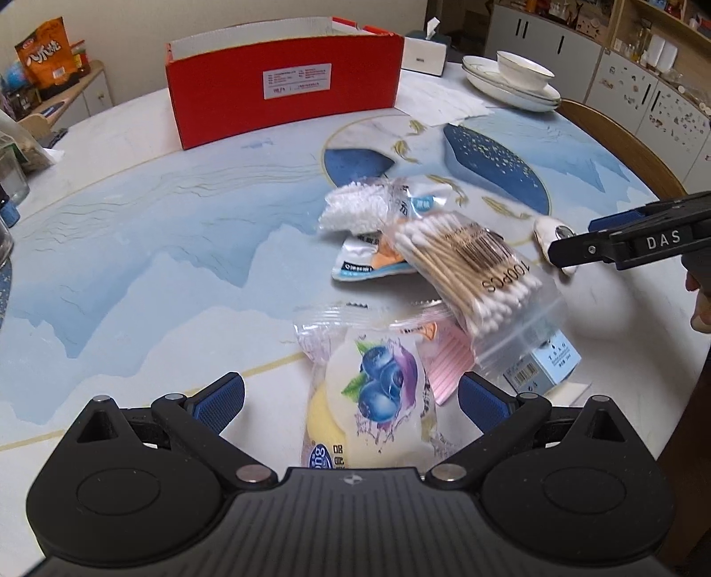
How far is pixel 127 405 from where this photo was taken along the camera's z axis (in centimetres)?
15.7

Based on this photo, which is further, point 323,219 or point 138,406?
point 323,219

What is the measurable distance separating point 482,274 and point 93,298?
0.265 m

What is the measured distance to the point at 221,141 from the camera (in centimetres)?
32.9

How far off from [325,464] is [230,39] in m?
0.562

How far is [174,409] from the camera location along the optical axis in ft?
0.276

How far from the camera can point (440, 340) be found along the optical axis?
6.01 inches

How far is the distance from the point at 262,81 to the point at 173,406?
34.0 centimetres

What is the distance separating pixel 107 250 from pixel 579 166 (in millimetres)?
578

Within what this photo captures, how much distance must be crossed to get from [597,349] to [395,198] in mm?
196

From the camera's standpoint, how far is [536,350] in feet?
0.517

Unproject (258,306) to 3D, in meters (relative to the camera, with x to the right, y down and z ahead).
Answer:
(-0.058, 0.007, 0.204)

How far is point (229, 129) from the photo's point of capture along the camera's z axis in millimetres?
325

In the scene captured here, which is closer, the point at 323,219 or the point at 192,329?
the point at 192,329

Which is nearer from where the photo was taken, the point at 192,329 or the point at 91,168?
the point at 192,329

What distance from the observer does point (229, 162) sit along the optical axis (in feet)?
0.992

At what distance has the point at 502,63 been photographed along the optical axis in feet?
1.407

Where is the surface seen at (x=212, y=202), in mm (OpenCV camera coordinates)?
(-121, -81, 264)

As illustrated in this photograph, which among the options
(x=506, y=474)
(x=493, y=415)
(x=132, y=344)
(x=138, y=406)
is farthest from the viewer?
(x=132, y=344)

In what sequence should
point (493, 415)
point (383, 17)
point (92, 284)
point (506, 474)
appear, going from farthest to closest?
point (383, 17)
point (92, 284)
point (493, 415)
point (506, 474)

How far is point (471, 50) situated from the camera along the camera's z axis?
2.106m

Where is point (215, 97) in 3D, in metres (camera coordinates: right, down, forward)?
(-0.143, -0.210, 0.286)

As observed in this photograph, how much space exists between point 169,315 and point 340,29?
1.658ft
